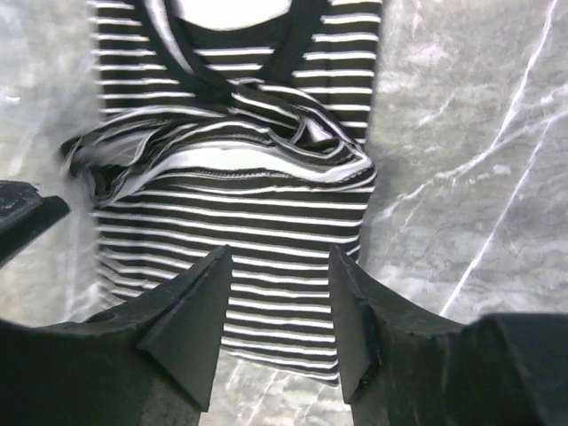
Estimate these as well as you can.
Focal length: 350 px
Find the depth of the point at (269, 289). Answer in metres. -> 0.245 m.
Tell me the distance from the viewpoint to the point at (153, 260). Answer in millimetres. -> 266 mm.
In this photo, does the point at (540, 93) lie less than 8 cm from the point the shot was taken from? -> No.
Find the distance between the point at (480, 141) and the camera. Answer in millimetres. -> 194 mm.
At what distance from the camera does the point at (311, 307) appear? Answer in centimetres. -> 24.6 cm.
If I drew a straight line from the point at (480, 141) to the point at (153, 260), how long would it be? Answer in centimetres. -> 23.6 cm.
